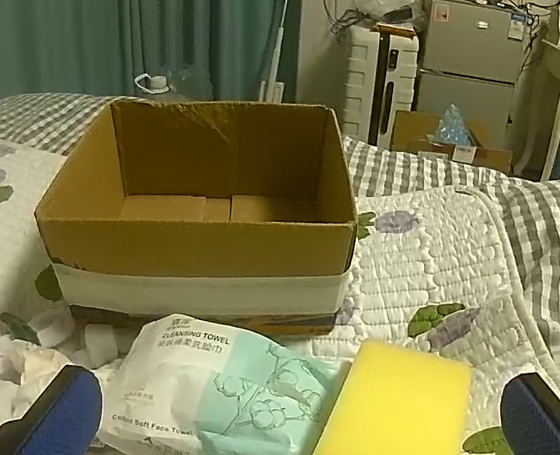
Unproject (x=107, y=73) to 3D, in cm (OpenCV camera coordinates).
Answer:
(-83.9, -74.3, 213.3)

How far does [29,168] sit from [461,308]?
475 mm

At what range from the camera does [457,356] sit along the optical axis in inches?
12.34

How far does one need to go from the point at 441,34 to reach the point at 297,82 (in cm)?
78.2

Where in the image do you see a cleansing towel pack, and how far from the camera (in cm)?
(220,403), 24.8 cm

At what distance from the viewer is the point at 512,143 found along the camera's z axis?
2.034 metres

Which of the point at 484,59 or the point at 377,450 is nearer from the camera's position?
the point at 377,450

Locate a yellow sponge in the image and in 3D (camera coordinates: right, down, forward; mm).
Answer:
(394,440), at (55, 103, 211)

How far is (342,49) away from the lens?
1948 mm

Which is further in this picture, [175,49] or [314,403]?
[175,49]

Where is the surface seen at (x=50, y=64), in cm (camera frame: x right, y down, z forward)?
(-91.3, -64.3, 166.1)

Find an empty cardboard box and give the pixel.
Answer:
(201,215)

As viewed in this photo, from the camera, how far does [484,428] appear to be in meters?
0.237

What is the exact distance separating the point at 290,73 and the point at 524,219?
6.403 ft

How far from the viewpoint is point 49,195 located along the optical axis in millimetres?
314

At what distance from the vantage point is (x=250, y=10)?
6.977 ft

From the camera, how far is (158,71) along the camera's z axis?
2288 millimetres

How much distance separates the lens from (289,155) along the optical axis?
47.2 centimetres

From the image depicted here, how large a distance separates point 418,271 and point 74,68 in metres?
1.904

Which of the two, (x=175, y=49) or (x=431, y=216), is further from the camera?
(x=175, y=49)

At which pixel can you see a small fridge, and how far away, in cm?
(470,62), 166.9 cm
